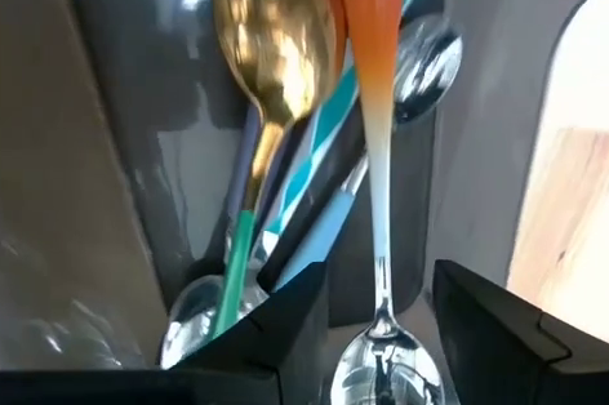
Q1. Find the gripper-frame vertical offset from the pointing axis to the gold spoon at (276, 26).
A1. 6.3cm up.

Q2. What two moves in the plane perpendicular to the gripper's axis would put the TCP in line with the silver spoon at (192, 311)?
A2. 7.4cm left / 4.0cm down.

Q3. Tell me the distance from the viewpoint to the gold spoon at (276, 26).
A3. About 11.0cm.

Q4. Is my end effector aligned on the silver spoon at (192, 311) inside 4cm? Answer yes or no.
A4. No.

